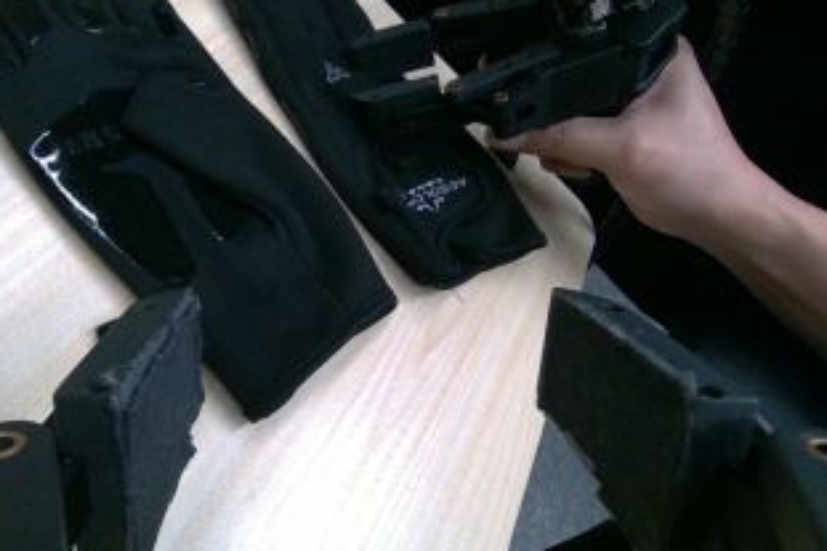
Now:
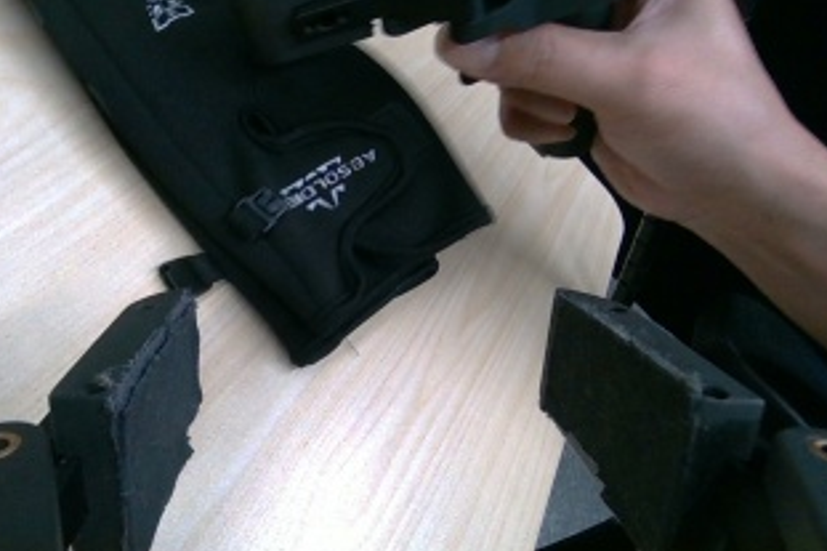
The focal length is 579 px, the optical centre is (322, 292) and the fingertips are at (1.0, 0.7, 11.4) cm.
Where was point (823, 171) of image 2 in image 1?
[771, 209]
